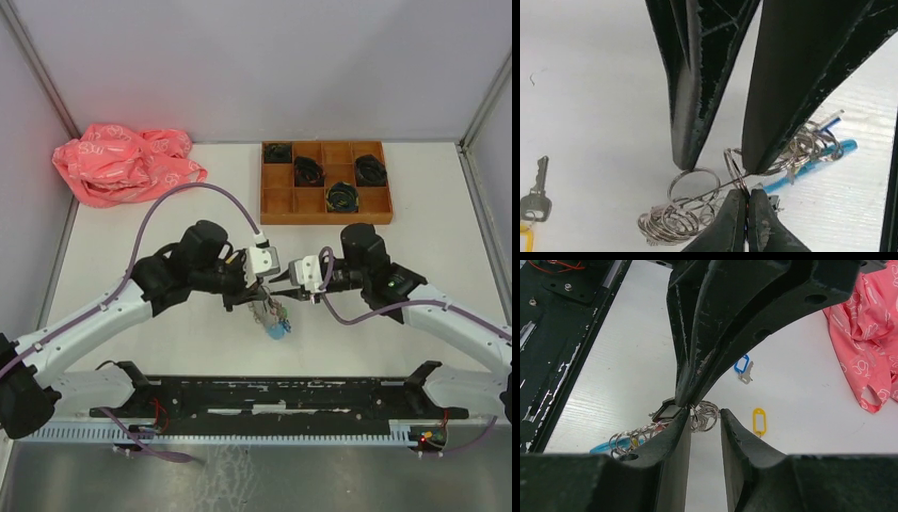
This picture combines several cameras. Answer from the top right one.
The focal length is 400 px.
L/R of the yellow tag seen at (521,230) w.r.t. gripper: left
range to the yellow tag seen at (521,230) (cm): 30.8
